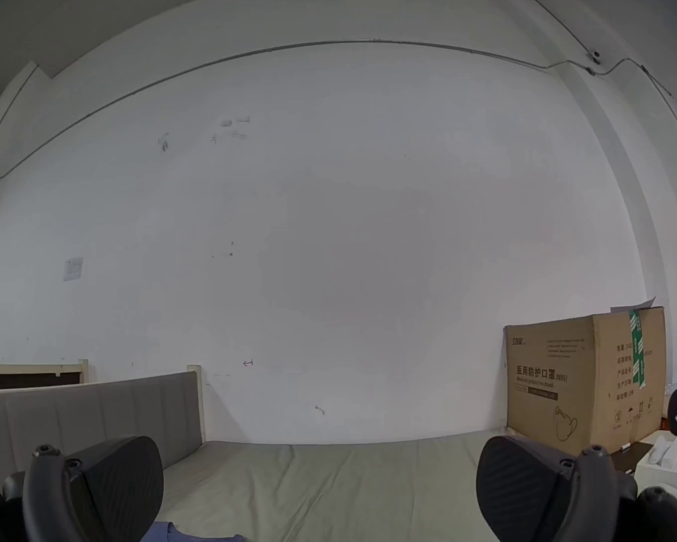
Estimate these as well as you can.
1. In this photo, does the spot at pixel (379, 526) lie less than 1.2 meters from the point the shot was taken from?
yes
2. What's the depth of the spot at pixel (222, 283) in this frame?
The camera is separated from the spot at pixel (222, 283) by 1.32 meters.
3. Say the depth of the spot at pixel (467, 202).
From the lens, the spot at pixel (467, 202) is about 1.39 meters away.
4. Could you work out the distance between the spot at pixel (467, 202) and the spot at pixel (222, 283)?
Measured in 3D, the distance from the spot at pixel (467, 202) to the spot at pixel (222, 283) is 1.33 meters.
